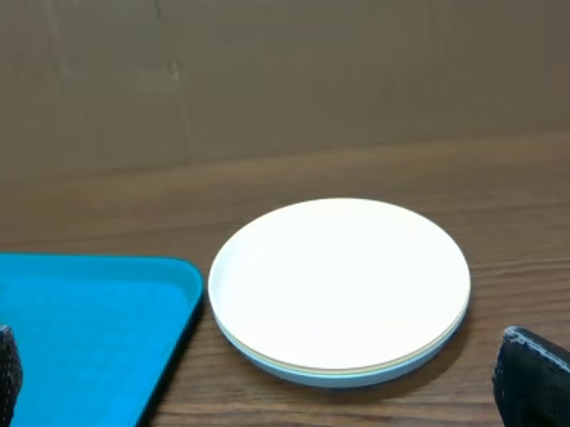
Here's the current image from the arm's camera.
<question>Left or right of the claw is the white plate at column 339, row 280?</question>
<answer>right</answer>
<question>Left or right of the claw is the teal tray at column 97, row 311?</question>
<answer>left</answer>
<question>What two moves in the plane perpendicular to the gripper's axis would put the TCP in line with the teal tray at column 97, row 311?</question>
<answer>left: 13.0 centimetres, down: 20.0 centimetres</answer>
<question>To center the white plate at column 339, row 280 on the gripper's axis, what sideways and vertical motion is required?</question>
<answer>right: 6.3 centimetres, down: 16.3 centimetres</answer>
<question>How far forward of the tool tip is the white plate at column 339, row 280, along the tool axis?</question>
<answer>23.9 centimetres</answer>
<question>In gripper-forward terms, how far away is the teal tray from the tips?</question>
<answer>24.7 centimetres</answer>
